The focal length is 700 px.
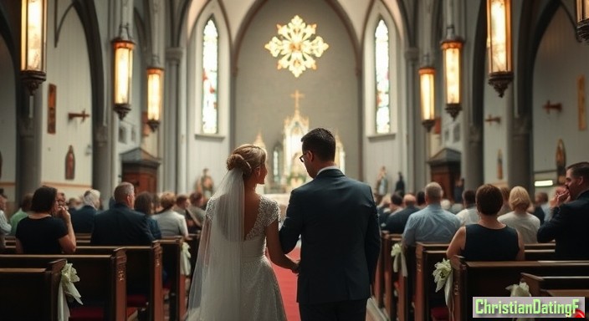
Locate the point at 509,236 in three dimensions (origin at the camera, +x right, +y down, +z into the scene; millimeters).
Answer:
(1588, 558, 5148)

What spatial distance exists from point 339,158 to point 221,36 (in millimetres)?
6838

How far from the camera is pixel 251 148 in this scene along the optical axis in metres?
4.27

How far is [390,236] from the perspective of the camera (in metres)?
8.94

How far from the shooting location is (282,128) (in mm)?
28719

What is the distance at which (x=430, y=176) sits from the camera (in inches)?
888

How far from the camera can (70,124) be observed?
1606 cm

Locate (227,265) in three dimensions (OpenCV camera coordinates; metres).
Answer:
(-0.40, 0.63, 4.18)

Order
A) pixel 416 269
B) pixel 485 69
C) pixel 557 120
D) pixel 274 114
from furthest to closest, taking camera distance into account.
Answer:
pixel 274 114, pixel 485 69, pixel 557 120, pixel 416 269

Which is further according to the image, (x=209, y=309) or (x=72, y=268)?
(x=72, y=268)

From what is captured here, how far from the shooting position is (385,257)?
376 inches

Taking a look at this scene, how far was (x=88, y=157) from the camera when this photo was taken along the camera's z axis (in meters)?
17.2

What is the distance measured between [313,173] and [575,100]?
1119 centimetres

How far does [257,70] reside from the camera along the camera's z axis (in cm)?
2908

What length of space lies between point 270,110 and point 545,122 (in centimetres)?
1509

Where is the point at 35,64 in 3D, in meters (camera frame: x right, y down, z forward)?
(-3.24, -1.20, 8.74)

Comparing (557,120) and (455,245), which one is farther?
(557,120)

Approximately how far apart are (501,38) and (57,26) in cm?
979

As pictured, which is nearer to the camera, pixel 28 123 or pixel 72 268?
pixel 72 268

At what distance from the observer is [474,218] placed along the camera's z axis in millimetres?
8203

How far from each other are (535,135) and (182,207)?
28.6 ft

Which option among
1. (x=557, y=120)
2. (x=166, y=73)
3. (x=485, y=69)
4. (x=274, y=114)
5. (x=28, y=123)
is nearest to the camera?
(x=28, y=123)

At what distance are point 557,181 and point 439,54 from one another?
27.7ft
